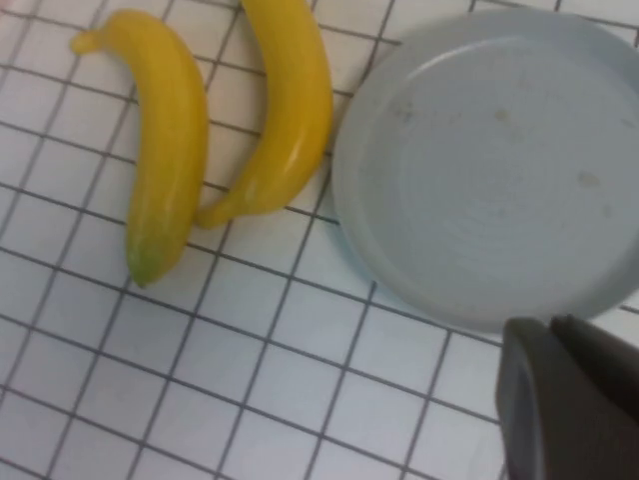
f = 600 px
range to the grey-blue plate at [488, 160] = 347 mm
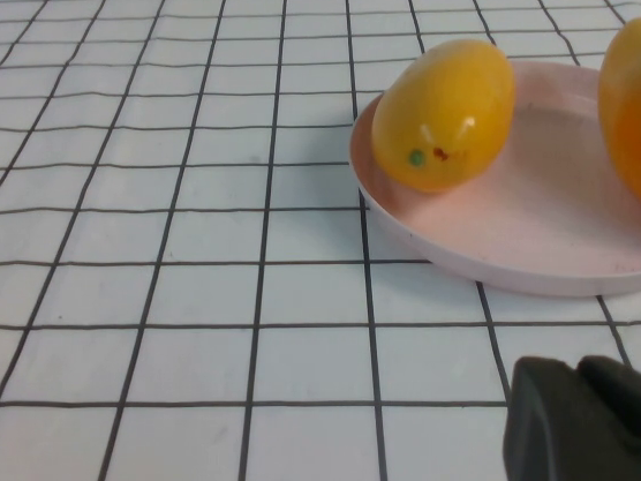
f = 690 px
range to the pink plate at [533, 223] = 333 mm
